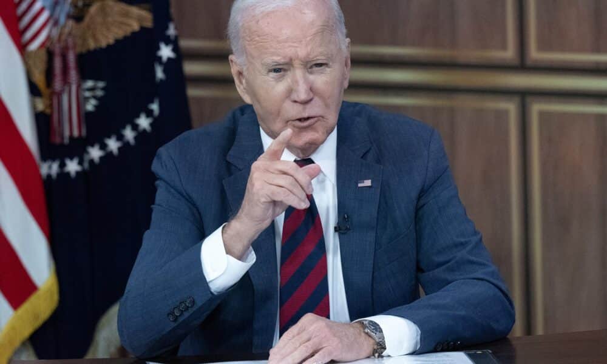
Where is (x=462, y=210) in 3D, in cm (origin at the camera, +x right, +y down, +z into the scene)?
(45, 8, 493)

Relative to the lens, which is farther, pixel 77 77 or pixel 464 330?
pixel 77 77

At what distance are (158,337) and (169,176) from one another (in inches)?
31.5

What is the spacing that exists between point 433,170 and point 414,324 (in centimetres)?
103

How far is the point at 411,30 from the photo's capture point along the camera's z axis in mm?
8523

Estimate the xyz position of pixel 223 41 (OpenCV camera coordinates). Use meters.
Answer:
(-0.38, -0.66, 8.27)

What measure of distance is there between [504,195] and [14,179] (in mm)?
2868

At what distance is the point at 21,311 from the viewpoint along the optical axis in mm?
6762

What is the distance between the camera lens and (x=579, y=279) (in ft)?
28.8

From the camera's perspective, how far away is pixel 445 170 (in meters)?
5.07

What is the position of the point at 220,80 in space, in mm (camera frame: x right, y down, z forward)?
(-393, -479, 8336)

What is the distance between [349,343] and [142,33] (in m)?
3.62

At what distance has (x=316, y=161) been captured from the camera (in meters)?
5.01

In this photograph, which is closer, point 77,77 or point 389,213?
point 389,213

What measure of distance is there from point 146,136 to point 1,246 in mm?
829

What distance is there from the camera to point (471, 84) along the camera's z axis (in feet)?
28.1

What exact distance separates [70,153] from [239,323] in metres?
2.61

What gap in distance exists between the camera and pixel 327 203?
4898 mm

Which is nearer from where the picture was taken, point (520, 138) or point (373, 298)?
point (373, 298)

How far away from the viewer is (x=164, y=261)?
4.52m

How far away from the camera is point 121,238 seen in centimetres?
725

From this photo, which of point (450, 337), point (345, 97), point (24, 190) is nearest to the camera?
point (450, 337)

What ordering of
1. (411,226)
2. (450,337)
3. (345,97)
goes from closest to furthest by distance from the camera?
1. (450,337)
2. (411,226)
3. (345,97)
